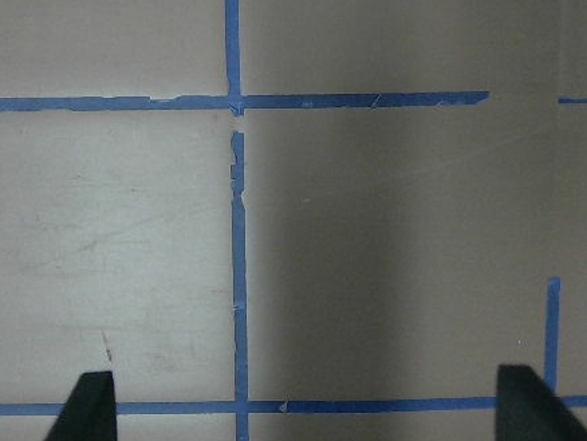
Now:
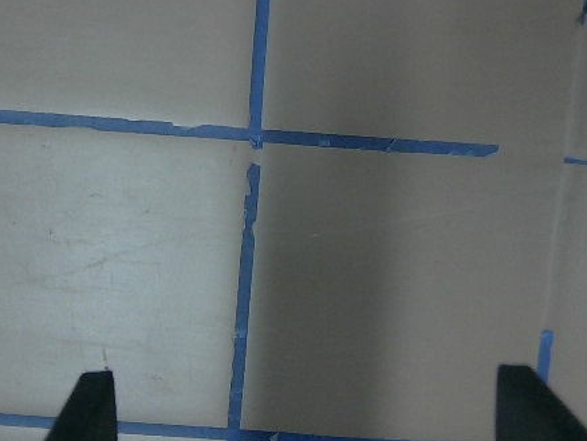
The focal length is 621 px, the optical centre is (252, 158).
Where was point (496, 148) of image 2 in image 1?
[486, 94]
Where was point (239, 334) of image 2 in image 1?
[238, 306]
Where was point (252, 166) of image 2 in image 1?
[235, 135]
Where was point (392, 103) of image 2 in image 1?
[374, 57]
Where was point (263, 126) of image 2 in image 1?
[242, 92]
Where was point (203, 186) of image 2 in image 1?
[187, 160]
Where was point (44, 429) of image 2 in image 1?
[50, 420]
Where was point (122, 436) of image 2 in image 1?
[130, 417]
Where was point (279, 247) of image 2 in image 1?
[270, 215]
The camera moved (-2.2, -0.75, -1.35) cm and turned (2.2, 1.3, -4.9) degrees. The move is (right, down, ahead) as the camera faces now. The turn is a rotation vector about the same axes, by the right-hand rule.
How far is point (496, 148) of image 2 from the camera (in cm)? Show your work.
Match in image 1: (486, 94)
Lens distortion: small
Corrected for the turn = (486, 94) rotated by (-2.2, -1.3, 4.9) degrees = (473, 138)
Disparity in x = 473 - 496 = -23 px
Pixels from centre = 473 - 252 = 221 px
Depth = (focal length * move right - pixels from centre * move ahead) / disparity = (621 * (-2.2) - 221 * (-1.35)) / (-23) = (-1366.2 - (-298.35)) / (-23) = -1067.85 / (-23) = 46.4 cm
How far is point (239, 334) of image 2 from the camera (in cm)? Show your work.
Match in image 1: (238, 306)
Lens distortion: small
Corrected for the turn = (238, 306) rotated by (-2.2, -1.3, 4.9) degrees = (210, 329)
Disparity in x = 210 - 239 = -29 px
Pixels from centre = 210 - 252 = -42 px
Depth = (focal length * move right - pixels from centre * move ahead) / disparity = (621 * (-2.2) - (-42) * (-1.35)) / (-29) = (-1366.2 - 56.7) / (-29) = -1422.9 / (-29) = 49.1 cm
